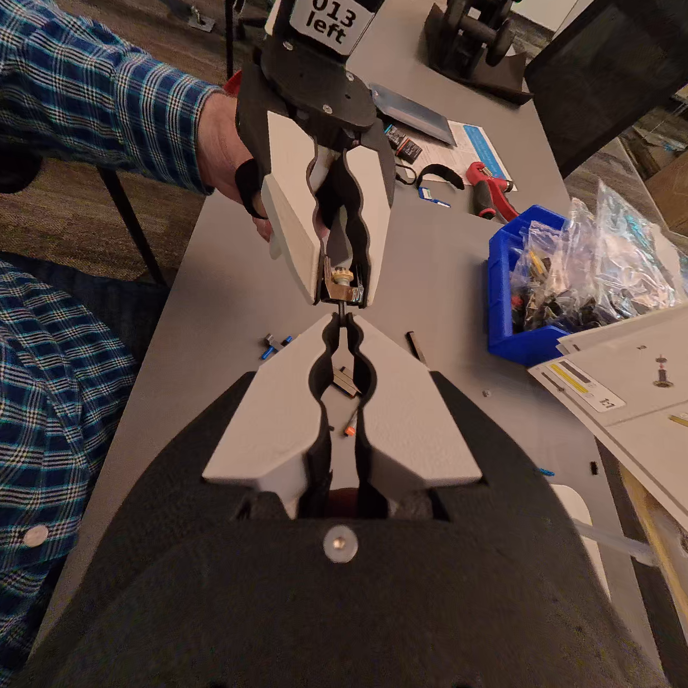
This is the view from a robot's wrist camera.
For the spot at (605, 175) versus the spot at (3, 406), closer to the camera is the spot at (3, 406).
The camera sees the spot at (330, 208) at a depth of 19 cm.
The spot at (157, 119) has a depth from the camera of 21 cm.
